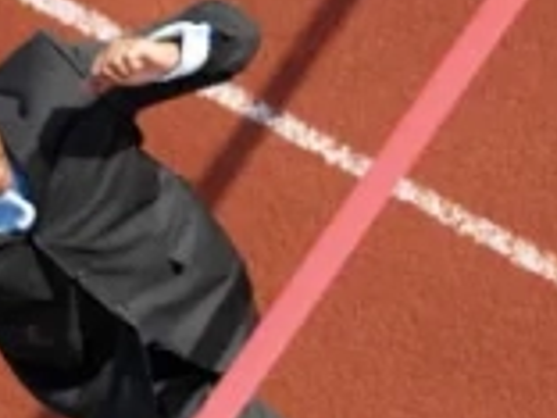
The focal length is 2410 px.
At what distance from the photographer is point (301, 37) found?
7.15m

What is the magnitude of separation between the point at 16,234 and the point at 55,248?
0.09 metres

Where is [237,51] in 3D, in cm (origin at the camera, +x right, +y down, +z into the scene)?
(-8, -31, 481)

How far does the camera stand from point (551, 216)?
673cm

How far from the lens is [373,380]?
661 cm

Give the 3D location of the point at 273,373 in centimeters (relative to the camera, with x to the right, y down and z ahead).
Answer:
(-2, 45, 666)

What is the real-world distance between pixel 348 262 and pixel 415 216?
0.24 m

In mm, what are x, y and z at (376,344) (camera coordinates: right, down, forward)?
(268, 372, 6641)

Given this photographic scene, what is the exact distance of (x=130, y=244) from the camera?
4.79m

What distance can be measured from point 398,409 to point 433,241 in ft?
1.65

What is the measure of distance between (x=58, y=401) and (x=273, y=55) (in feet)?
7.03

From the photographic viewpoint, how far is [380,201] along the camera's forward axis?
6.52 m

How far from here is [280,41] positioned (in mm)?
7155

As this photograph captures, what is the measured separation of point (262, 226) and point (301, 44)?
60cm

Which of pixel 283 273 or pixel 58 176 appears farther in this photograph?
pixel 283 273

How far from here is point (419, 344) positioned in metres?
6.62

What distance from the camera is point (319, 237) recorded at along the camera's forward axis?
6.83 m

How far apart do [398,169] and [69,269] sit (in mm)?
2093

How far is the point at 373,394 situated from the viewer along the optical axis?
6.59 metres

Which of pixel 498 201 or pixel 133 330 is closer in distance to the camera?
pixel 133 330
